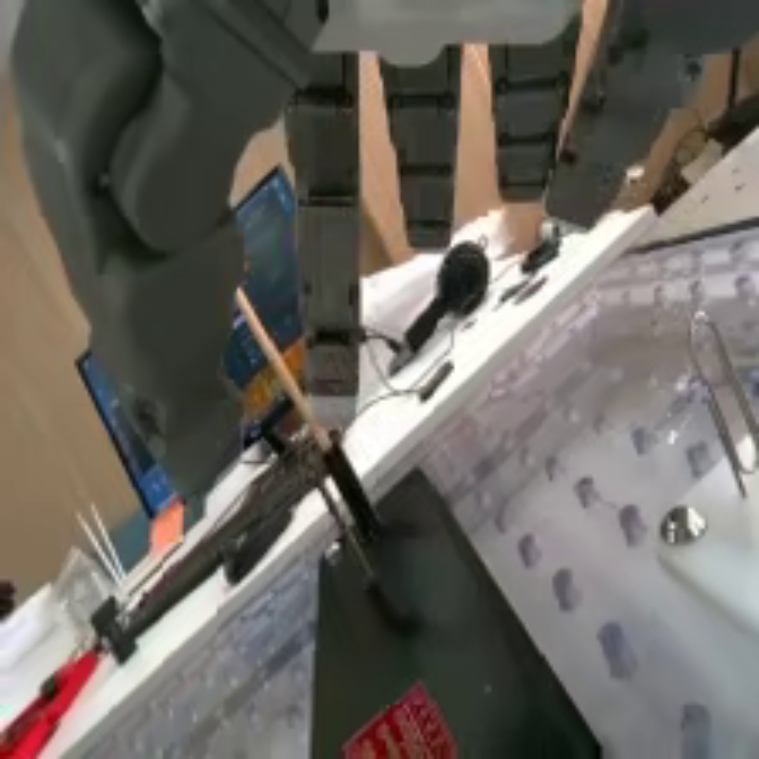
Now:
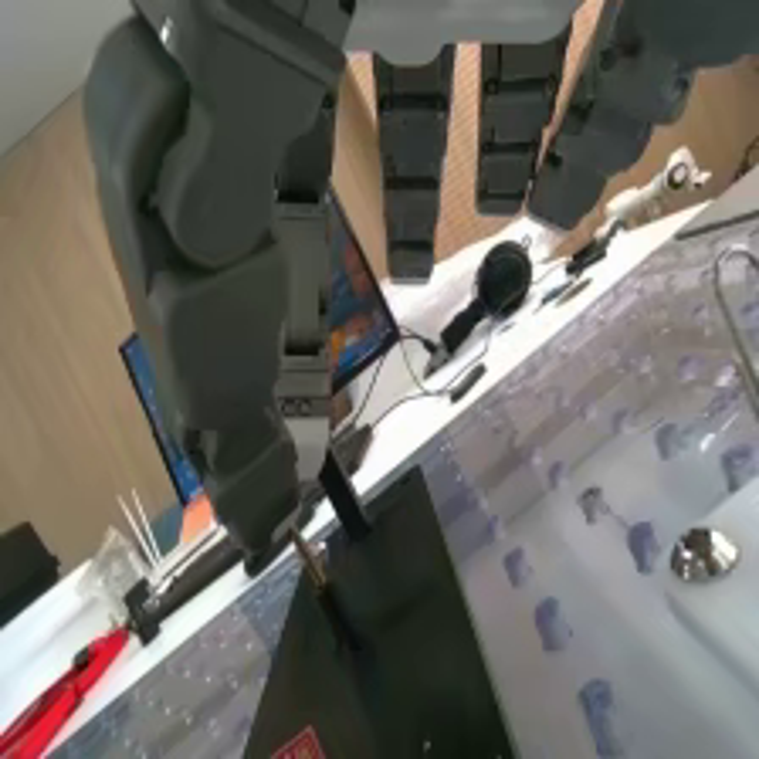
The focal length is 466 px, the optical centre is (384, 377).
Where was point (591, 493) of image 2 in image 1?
[584, 482]
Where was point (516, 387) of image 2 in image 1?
[499, 391]
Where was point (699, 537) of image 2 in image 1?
[680, 512]
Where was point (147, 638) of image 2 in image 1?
[123, 656]
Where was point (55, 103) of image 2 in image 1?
out of view
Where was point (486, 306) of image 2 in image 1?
[448, 304]
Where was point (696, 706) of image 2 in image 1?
[682, 631]
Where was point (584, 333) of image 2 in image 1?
[555, 341]
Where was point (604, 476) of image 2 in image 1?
[592, 468]
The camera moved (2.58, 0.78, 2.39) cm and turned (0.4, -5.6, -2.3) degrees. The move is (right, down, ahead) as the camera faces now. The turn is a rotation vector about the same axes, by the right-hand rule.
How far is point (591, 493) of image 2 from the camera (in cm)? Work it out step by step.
Same point in image 1: (584, 482)
Lens distortion: small, but non-square pixels can throw off triangulation
Depth by eye ≈ 13.3 cm
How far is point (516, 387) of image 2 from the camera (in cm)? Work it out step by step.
Same point in image 1: (499, 391)
Lens distortion: small
Without the rotation = (499, 391) rotated by (-0.4, 5.6, 2.3) degrees = (548, 400)
Parallax in x = 548 - 516 = 32 px
Pixels from centre = 548 - 384 = 164 px
Depth = (focal length × move right - pixels from centre × move ahead) / parallax = (466 × 2.58 - 164 × 2.39) / 32 = (1202.28 - 391.96) / 32 = 810.32 / 32 = 25.3 cm
